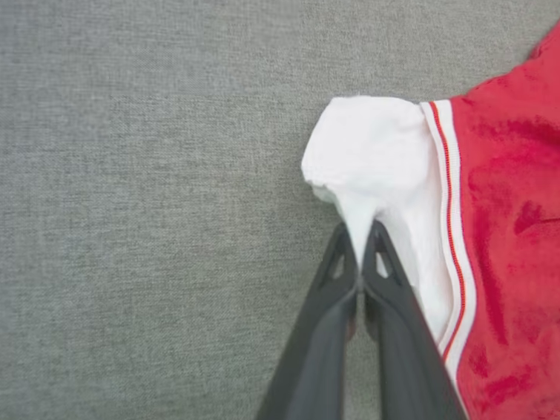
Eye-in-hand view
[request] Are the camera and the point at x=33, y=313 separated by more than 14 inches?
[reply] no
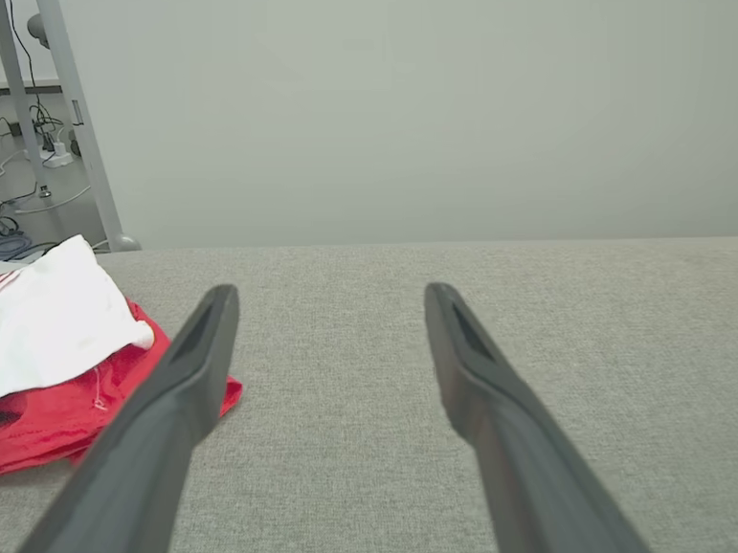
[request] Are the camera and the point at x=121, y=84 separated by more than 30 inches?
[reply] no
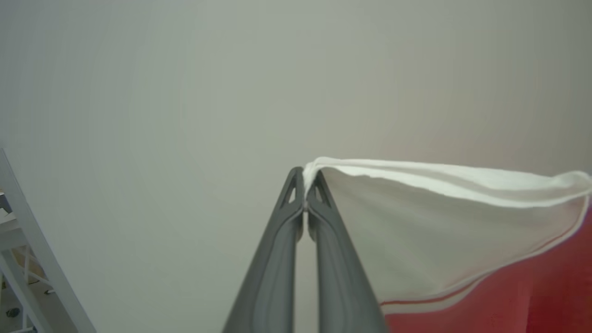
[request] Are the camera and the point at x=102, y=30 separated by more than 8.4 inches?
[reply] yes
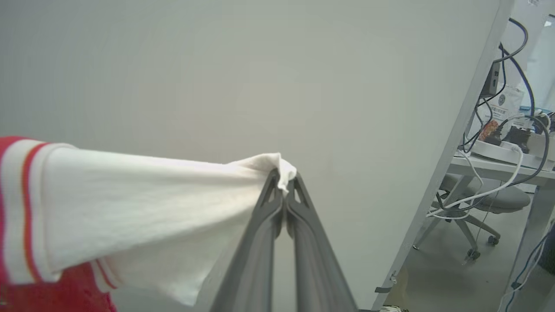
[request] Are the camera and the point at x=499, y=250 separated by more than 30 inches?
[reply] yes
